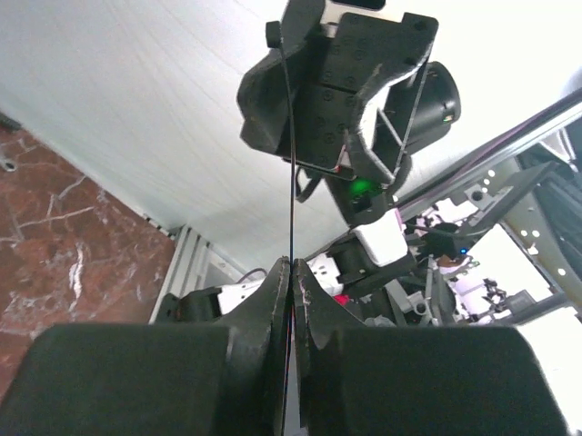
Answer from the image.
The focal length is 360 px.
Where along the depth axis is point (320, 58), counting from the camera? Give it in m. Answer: 0.208 m.
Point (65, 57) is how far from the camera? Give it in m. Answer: 0.617 m.
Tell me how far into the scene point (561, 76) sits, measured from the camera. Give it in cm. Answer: 65.1 cm.
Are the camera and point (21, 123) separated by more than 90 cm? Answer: No.
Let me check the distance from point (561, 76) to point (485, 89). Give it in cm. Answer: 14.0 cm.
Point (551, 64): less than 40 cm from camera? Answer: No.
